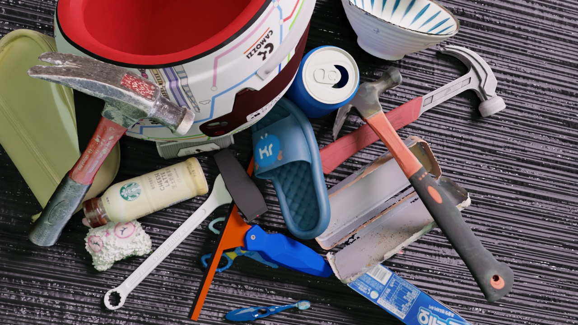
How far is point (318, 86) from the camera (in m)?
0.53
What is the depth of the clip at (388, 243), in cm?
64.6
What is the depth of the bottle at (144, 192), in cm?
57.9
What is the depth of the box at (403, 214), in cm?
59.5
